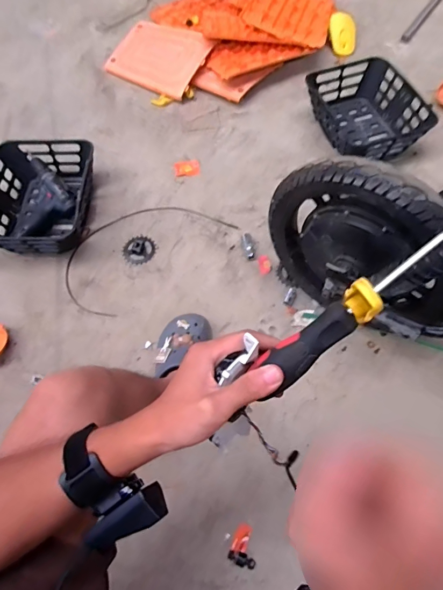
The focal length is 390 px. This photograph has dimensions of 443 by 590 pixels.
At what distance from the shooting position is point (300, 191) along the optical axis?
0.686m

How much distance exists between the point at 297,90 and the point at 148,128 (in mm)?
515

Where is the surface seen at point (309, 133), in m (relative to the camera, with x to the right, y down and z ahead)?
(0.260, -0.477, 1.161)

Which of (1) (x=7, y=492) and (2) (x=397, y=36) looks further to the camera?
(2) (x=397, y=36)

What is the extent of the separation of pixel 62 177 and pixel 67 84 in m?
0.419

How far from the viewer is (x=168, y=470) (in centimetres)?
75.6

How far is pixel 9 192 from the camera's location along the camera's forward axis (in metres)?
1.042

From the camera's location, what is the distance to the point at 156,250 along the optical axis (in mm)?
1005

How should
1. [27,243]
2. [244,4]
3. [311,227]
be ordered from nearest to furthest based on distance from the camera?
[311,227], [27,243], [244,4]

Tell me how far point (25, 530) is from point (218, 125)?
1143 millimetres

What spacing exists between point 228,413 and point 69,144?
1.007 m

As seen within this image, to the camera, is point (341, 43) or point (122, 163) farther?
point (341, 43)

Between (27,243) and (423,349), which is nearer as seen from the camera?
(423,349)

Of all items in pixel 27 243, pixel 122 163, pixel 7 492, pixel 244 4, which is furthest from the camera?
pixel 244 4

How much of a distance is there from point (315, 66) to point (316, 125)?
278mm

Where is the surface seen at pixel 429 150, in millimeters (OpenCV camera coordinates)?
(609, -423, 1150)

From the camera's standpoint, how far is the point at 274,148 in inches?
45.21

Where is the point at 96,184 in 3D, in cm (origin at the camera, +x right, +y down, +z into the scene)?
(-35.0, -31.1, 110.2)

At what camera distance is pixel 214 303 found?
934mm

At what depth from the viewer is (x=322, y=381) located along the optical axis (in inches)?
32.46

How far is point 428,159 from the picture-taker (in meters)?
1.130

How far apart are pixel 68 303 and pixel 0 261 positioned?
22.2cm

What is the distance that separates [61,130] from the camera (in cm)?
118.5
